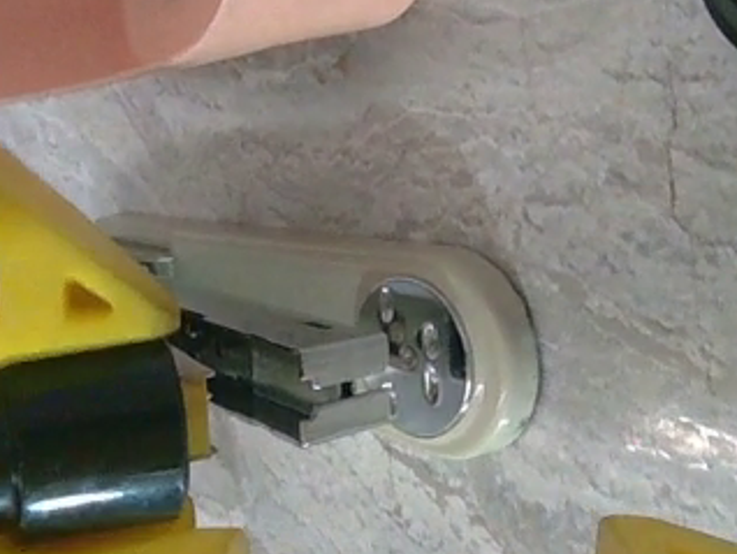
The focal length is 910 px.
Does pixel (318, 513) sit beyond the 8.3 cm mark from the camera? Yes
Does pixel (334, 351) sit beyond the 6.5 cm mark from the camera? Yes
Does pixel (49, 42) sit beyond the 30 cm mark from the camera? No
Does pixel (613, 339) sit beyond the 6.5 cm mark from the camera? Yes
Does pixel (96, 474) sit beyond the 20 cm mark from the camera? No
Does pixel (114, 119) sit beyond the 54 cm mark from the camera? No
